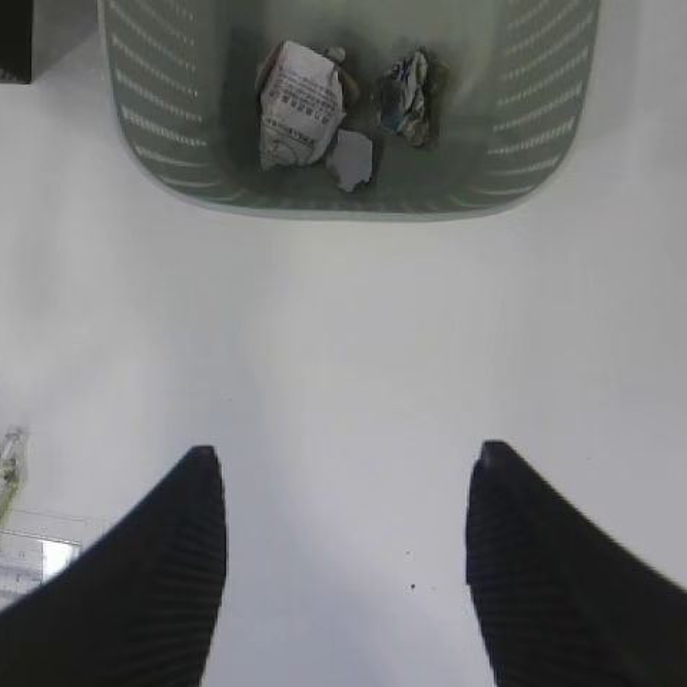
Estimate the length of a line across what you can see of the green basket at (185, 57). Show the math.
Real size ≈ 14.6 cm
Edges: (116, 108), (581, 108)
Size in the image = 581 − 116 = 465 px
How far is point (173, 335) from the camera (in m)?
0.312
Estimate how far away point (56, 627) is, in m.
0.069
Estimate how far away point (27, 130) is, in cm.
30.8
